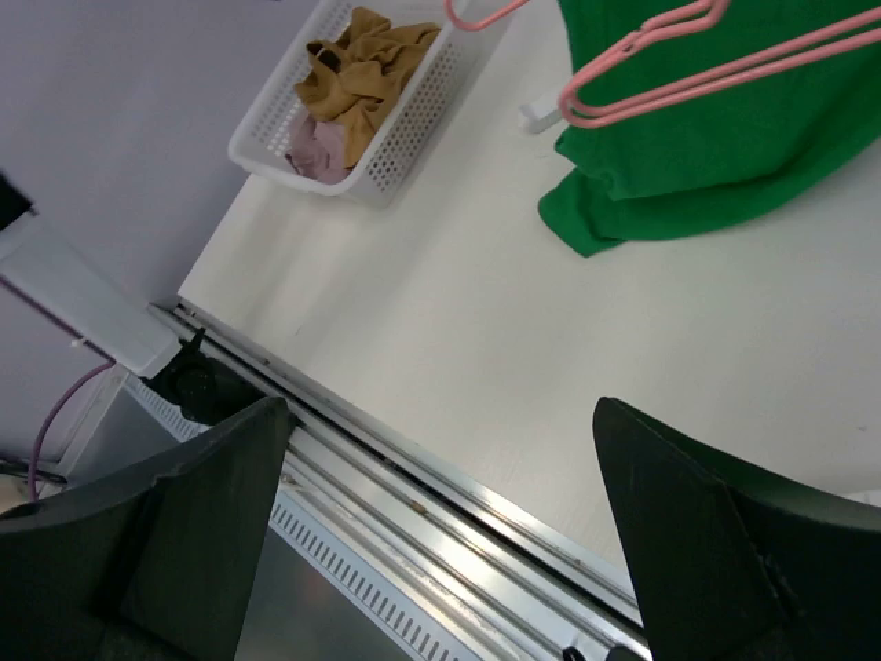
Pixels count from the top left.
Sideways move to line up with the metal rail near 454,482, please. Give it in centimeters. Answer: 1.1 centimeters right
